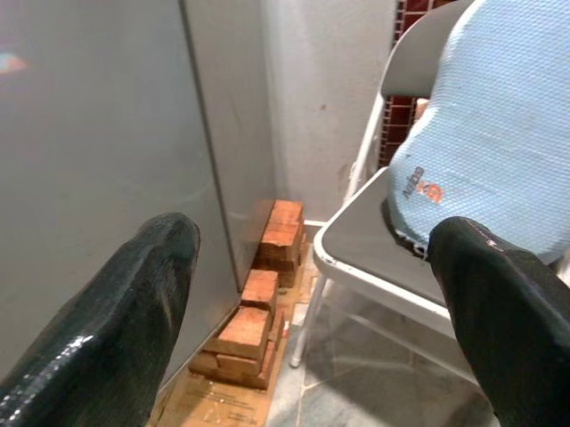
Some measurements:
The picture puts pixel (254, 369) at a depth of 79.9 cm.
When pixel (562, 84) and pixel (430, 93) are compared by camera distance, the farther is pixel (430, 93).
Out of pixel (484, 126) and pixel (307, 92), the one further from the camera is pixel (307, 92).
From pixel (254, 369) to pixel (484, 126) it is 65.8 cm.
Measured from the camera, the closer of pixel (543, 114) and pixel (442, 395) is pixel (543, 114).
